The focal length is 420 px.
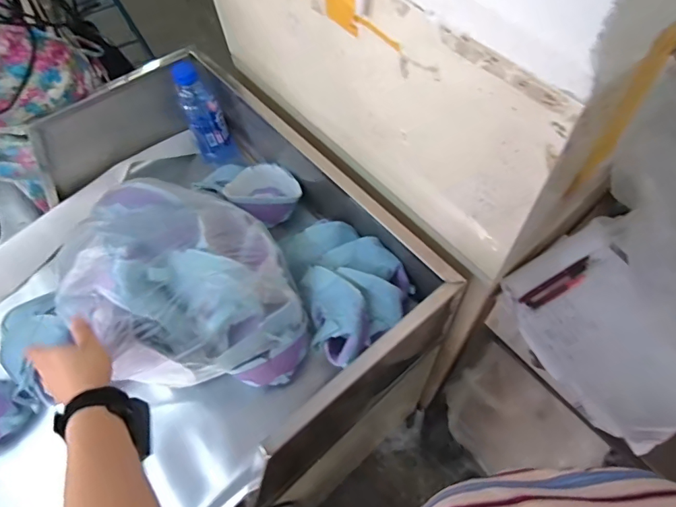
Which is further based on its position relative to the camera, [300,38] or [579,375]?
[300,38]

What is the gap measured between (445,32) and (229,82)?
520 mm

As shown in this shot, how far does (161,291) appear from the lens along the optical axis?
58.1 cm

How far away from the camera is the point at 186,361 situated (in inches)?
22.91

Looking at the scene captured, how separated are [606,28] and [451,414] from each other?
79.6cm

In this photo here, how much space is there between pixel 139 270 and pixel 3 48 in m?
0.477

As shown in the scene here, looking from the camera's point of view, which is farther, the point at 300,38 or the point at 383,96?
the point at 300,38

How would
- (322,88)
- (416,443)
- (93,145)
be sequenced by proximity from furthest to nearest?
1. (416,443)
2. (93,145)
3. (322,88)

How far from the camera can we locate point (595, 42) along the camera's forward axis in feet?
0.969

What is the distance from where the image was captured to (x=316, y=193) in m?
0.874

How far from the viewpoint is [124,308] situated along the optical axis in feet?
1.790

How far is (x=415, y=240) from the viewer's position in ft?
1.973

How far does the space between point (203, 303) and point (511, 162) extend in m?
0.411

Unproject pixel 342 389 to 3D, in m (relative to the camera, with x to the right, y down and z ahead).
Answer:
(0.007, 0.167, 0.524)

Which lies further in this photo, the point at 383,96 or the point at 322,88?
the point at 322,88

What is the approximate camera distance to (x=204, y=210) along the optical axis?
674 mm

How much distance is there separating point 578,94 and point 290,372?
1.761ft

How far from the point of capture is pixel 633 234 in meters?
0.540

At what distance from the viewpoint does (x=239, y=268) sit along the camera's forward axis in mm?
596

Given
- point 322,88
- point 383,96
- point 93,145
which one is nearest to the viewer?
point 383,96

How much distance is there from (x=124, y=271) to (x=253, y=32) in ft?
1.438

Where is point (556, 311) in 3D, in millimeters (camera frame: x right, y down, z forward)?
(319, 84, 590)

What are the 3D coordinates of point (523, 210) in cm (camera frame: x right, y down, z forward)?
(19.8, -4.6, 43.6)
